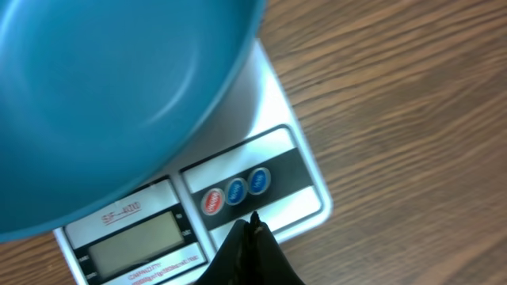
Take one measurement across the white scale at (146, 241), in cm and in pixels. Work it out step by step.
Actual size ≈ 15.2 cm
Edge pixels: (57, 239), (300, 127)
Size in the image = √((300 - 57)² + (239 - 127)²) = 268 px
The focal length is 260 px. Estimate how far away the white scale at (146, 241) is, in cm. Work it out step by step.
Depth = focal length × actual size / size in the image = 260 × 15.2 / 268 = 14.7 cm
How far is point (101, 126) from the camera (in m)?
0.129
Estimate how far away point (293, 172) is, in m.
0.148
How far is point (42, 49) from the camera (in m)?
0.135
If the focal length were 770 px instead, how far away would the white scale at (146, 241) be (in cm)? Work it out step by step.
Depth = focal length × actual size / size in the image = 770 × 15.2 / 268 = 43.7 cm
